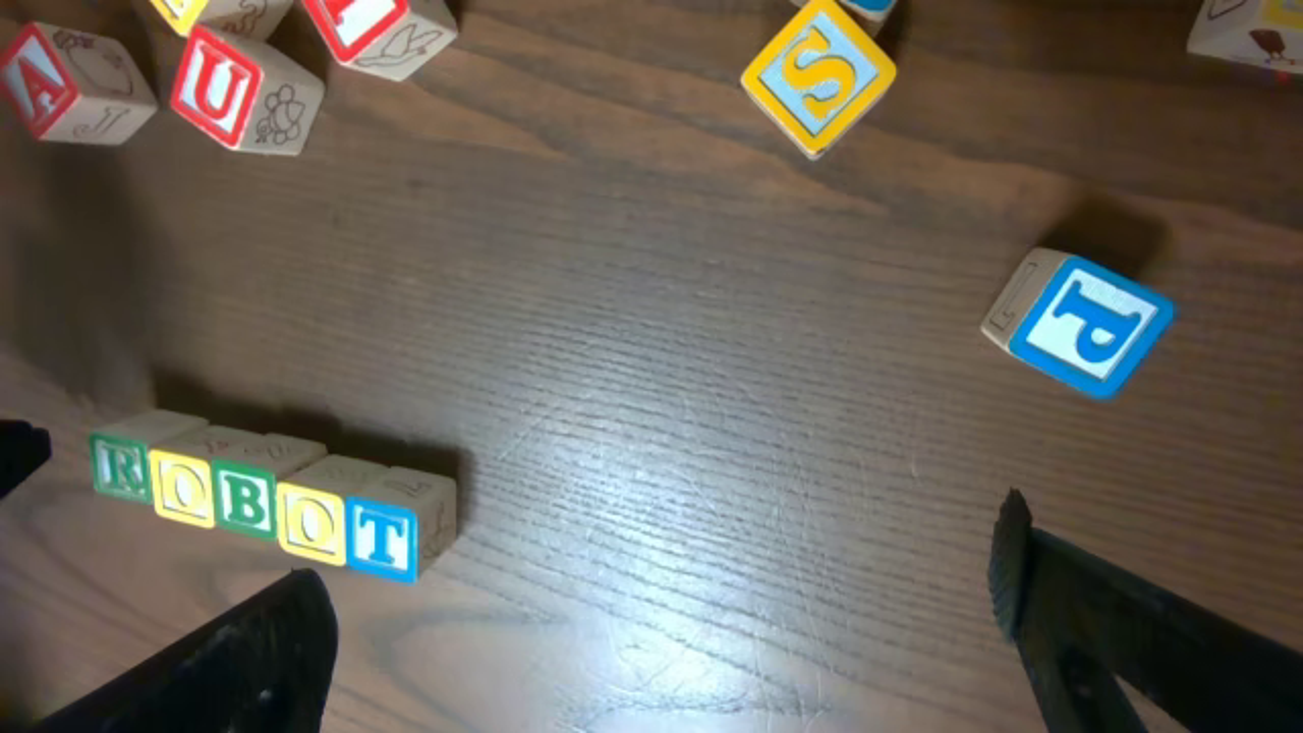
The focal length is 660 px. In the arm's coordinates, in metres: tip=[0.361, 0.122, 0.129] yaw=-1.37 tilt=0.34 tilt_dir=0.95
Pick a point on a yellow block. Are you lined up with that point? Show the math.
Yellow block: at (821, 74)
Where the gripper would land: (741, 393)
Gap right in the image ≈ 0.021 m
Gap up in the image ≈ 0.095 m
Image right, in the arm's axes = (cos(yaw), sin(yaw)) = (cos(-1.37), sin(-1.37)) = (0.199, -0.980)
Image up, in the arm's axes = (-sin(yaw), cos(yaw)) = (0.980, 0.199)
Move = gap right · image right + gap up · image up = 0.021 · (0.199, -0.980) + 0.095 · (0.980, 0.199) = (0.097, -0.002) m
Goal = tip + move = (0.361, 0.122) + (0.097, -0.002) = (0.458, 0.120) m
Distance to move = √(0.097² + (-0.002)²) = 0.097 m
Lined up (within 0.02 m)? 0.097 ≥ 0.02, so no
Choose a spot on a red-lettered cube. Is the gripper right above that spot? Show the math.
Red-lettered cube: at (247, 94)
Where the gripper would land: (741, 393)
Gap right in the image ≈ -0.157 m
Gap up in the image ≈ 0.098 m
Image right, in the arm's axes = (cos(yaw), sin(yaw)) = (cos(-1.37), sin(-1.37)) = (0.199, -0.980)
Image up, in the arm's axes = (-sin(yaw), cos(yaw)) = (0.980, 0.199)
Move = gap right · image right + gap up · image up = -0.157 · (0.199, -0.980) + 0.098 · (0.980, 0.199) = (0.065, 0.173) m
Goal = tip + move = (0.361, 0.122) + (0.065, 0.173) = (0.426, 0.295) m
Distance to move = √(0.065² + 0.173²) = 0.185 m
Lined up (within 0.02 m)? 0.185 ≥ 0.02, so no
